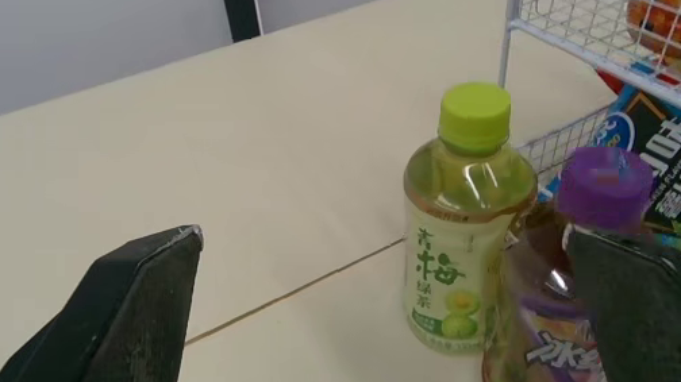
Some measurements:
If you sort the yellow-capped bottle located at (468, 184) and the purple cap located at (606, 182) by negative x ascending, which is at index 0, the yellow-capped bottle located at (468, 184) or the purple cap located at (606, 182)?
the purple cap
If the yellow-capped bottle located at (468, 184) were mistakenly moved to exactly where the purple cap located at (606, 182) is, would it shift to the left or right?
right
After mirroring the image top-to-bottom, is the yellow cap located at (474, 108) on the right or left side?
right
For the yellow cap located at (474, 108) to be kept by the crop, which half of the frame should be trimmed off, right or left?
left
